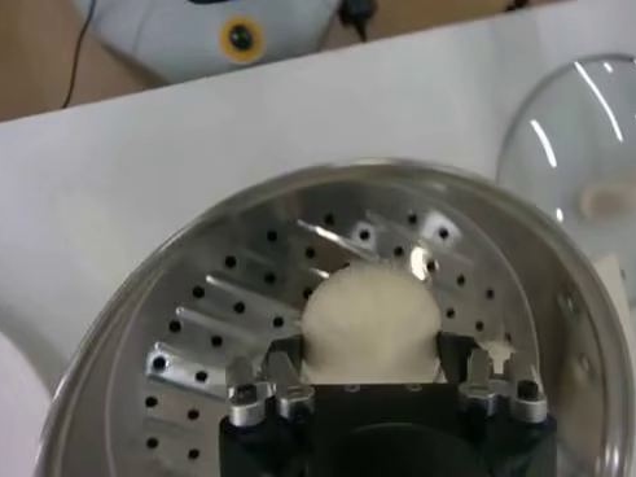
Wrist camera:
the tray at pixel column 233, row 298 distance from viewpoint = 0.247 metres.
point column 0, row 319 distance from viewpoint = 0.369 metres.
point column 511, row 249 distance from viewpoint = 0.257 metres.
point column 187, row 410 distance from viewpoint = 0.249 metres.
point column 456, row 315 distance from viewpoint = 0.274 metres.
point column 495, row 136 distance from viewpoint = 0.429 metres.
